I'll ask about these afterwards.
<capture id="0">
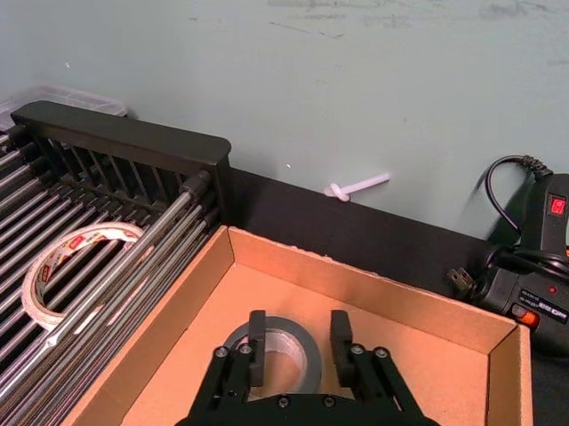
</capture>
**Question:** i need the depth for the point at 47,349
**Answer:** 156 mm

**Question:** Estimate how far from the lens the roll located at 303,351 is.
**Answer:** 200 mm

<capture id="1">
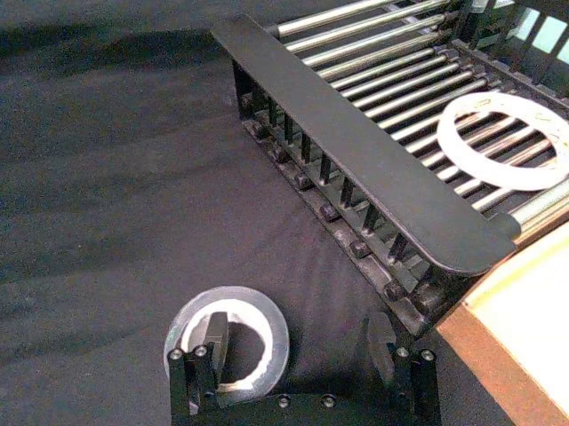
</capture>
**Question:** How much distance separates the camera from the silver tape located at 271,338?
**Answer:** 169 mm

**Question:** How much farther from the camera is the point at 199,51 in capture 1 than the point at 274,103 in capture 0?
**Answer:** 73 mm

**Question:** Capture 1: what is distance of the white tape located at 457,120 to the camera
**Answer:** 282 mm

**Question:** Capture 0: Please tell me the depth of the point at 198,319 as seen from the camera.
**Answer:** 248 mm

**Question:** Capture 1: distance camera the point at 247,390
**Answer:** 155 mm

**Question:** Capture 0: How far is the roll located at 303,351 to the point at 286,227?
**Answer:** 132 mm

